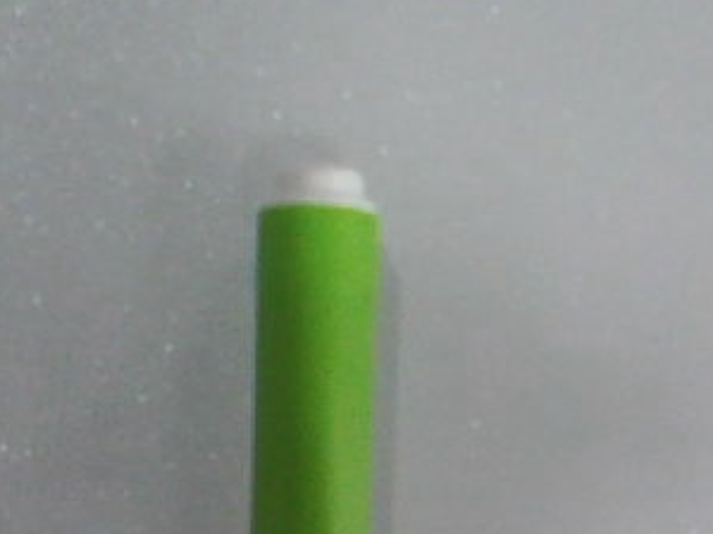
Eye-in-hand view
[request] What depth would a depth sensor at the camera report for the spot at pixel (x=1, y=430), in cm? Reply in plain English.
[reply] Approximately 15.1 centimeters.
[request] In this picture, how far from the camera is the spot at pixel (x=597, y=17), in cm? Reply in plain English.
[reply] About 16.1 centimeters from the camera.
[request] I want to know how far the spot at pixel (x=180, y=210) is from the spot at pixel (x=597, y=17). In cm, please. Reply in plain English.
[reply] 6.1 centimeters or so.
